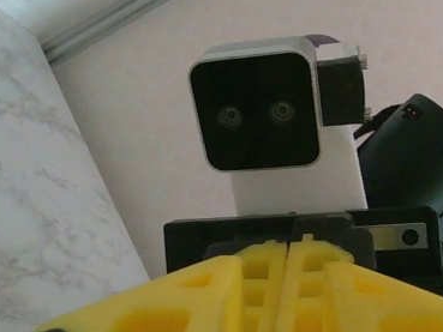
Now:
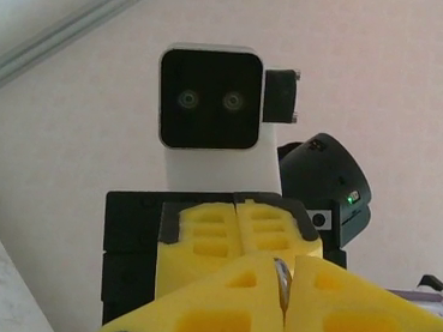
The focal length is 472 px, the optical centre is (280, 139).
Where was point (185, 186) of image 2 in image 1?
moved
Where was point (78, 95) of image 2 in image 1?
[184, 46]
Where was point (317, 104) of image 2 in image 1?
[430, 73]
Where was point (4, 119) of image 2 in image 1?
[112, 65]
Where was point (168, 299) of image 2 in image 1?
on the gripper
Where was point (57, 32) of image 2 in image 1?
out of view
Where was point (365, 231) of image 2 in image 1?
out of view
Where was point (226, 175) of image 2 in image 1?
moved
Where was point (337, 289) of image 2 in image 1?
on the gripper
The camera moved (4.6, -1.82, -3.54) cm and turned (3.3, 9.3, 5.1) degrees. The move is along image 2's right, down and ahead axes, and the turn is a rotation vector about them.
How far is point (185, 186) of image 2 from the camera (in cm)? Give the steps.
Same point in image 1: it moved, so can't triangulate
Depth ≈ 20.3 cm
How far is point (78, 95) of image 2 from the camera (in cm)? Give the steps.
Same point in image 1: (184, 46)
Lens distortion: small
Corrected for the turn = (184, 46) rotated by (-3.3, -9.3, -5.1) degrees = (95, 83)
Shift in x = 95 − 78 = 17 px
Pixels from centre = 95 − 280 = -185 px
Depth = (focal length × move right − pixels from centre × move ahead) ÷ shift = (472 × 4.6 − (-185) × (-3.54)) ÷ 17 = (2171.2 − 654.9) ÷ 17 = 1516.3 ÷ 17 = 89.2 cm
